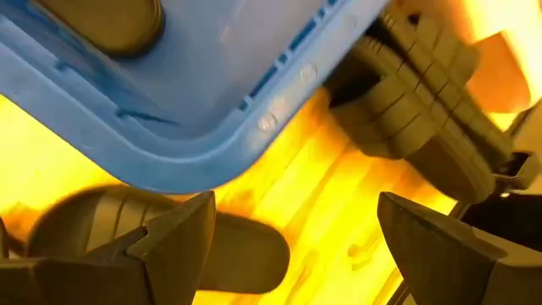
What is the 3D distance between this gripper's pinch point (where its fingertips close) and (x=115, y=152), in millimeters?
81

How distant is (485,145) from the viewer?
0.296 m

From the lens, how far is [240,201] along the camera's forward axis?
330 millimetres

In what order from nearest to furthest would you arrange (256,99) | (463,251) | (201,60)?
1. (463,251)
2. (256,99)
3. (201,60)

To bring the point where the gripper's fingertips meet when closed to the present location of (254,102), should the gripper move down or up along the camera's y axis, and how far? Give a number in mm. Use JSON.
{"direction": "up", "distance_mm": 45}

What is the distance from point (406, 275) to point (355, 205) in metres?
0.276

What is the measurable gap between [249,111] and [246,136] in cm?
1.3

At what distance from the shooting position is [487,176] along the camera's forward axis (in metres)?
0.299

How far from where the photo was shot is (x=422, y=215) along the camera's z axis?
0.082 m

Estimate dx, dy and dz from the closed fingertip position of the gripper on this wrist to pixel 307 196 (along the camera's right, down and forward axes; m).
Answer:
(0.033, 0.034, 0.235)

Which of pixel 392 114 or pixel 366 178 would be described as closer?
pixel 392 114

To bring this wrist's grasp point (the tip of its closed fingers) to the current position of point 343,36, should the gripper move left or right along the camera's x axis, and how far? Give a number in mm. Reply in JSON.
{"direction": "right", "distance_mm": 26}

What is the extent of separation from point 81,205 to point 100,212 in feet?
0.078

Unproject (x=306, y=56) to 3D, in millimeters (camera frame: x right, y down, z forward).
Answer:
(17, -49, 136)

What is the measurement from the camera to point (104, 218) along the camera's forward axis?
0.266 metres

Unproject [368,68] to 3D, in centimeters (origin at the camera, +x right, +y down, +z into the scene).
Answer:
(8.6, -7.8, 24.7)

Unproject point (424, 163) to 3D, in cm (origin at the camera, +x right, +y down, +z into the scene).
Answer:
(18.1, 1.1, 32.6)

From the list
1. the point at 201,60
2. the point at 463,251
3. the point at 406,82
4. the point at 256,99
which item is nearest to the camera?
the point at 463,251

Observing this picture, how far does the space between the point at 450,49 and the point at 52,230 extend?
1.387 feet

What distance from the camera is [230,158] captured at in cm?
12.6

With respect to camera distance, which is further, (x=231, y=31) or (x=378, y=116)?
(x=231, y=31)

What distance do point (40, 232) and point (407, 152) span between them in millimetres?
363

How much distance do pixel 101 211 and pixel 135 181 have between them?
0.615 ft

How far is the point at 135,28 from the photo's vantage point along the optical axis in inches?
10.91

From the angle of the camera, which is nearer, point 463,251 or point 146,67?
point 463,251

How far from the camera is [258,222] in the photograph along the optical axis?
0.329m

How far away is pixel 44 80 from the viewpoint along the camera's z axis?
0.111 metres
